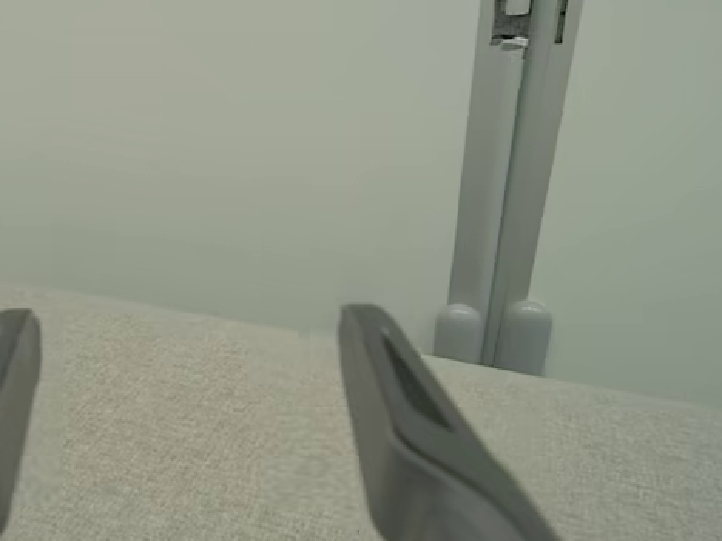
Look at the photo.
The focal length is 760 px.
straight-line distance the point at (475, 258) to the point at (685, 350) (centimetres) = 18.3
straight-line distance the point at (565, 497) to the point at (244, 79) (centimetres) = 45.3
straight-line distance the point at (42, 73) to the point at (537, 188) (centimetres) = 45.2
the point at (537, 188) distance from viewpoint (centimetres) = 66.4
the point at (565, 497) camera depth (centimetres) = 31.2
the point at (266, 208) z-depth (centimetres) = 69.8
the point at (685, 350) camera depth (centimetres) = 70.5
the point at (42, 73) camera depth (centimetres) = 67.6
